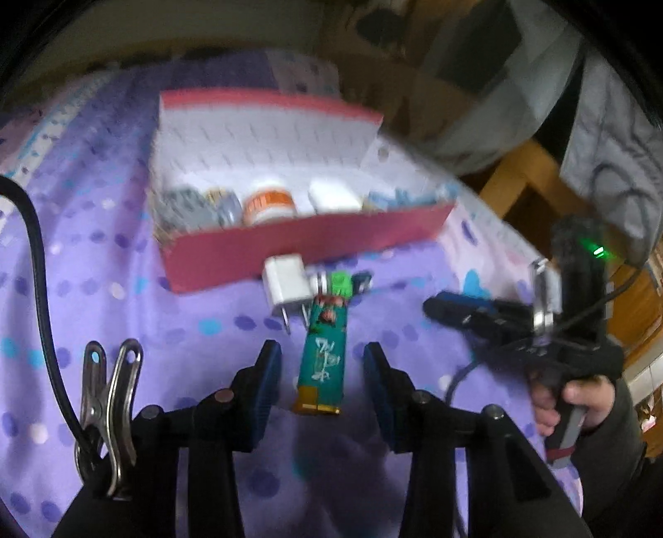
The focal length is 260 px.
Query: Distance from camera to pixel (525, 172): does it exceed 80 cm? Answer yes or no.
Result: No
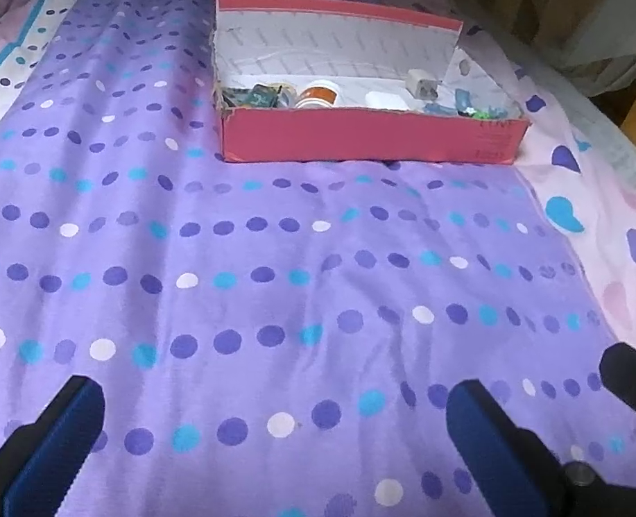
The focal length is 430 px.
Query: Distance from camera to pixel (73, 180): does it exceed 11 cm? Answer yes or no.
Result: Yes
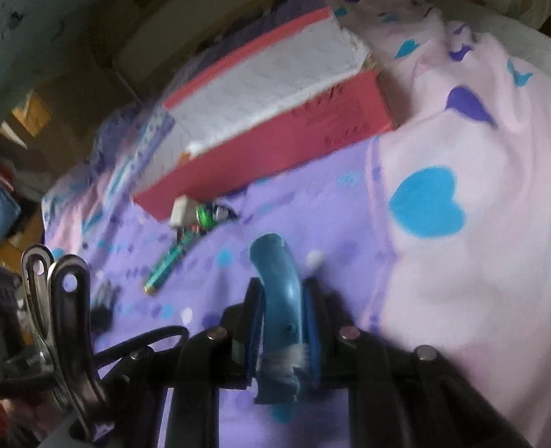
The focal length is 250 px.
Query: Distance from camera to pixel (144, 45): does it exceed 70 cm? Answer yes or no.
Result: Yes
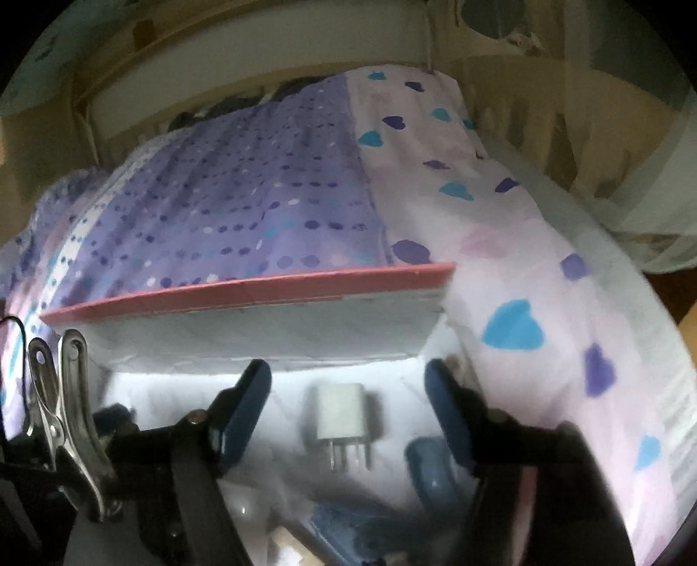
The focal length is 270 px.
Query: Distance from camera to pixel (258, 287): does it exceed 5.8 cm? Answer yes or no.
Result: Yes
